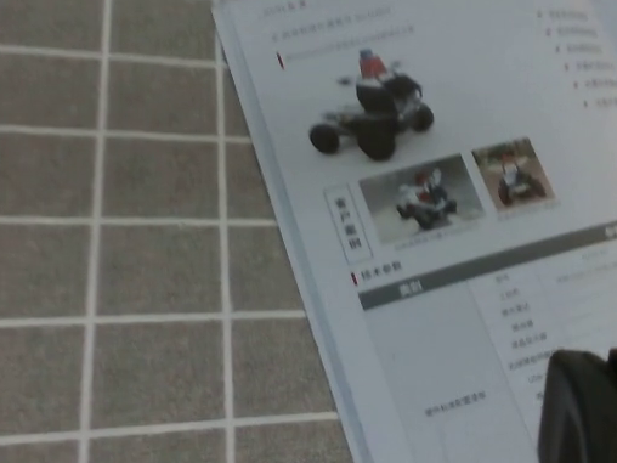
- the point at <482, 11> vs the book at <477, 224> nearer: the book at <477, 224>
